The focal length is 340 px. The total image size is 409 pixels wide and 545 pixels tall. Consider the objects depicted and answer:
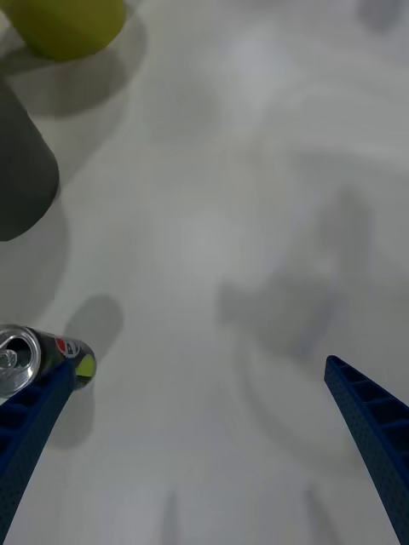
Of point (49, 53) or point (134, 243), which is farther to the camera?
point (49, 53)

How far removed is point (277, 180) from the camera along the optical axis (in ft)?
1.25

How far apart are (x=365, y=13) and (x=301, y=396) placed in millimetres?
501

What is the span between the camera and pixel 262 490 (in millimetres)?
290

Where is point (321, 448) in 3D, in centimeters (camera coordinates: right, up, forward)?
(10.6, -15.6, 29.7)

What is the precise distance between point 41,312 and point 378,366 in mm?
343

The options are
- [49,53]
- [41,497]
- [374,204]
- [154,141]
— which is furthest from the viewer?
[49,53]

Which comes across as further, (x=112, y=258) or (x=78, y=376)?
(x=112, y=258)

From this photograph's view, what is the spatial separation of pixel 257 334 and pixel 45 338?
7.49 inches

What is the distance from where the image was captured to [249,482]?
0.961 feet

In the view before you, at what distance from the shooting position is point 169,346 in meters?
0.33

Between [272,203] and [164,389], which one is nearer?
[164,389]

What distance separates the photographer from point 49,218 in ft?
1.26

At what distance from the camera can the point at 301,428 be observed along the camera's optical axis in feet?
0.99

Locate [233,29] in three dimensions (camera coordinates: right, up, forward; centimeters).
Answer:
(4.2, 33.5, 45.3)

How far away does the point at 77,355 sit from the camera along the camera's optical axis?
29.7cm

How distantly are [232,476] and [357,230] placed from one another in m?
0.27

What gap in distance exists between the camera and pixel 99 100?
0.43 metres

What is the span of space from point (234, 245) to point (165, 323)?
0.359 feet

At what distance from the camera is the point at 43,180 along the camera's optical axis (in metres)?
0.36

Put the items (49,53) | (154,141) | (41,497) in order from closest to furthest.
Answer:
(41,497) < (154,141) < (49,53)

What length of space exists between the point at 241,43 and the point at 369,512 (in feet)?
1.79

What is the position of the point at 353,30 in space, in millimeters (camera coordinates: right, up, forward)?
(199, 324, 440)
